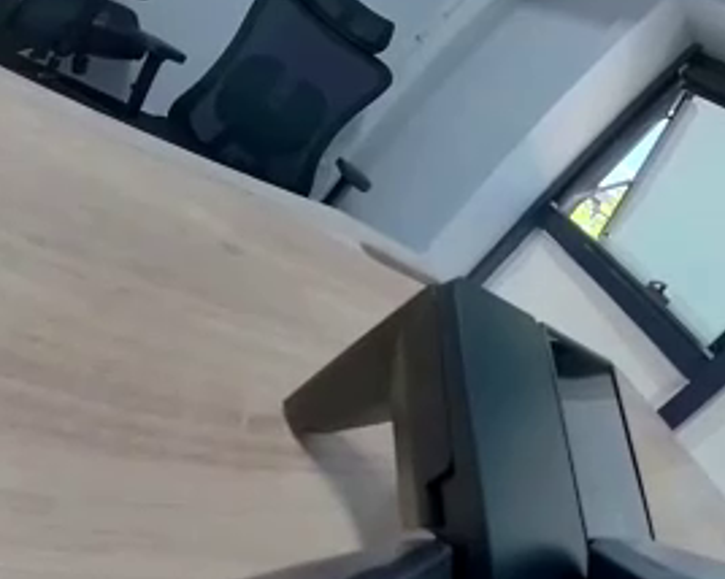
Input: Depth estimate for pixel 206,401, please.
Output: Looking through the camera, pixel 206,401 is about 0.162 m away.
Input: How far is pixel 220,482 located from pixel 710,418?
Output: From pixel 220,482 to pixel 710,418 it is 1.163 m.
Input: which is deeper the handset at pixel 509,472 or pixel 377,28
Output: Between the handset at pixel 509,472 and pixel 377,28, the more distant from the lens is pixel 377,28.
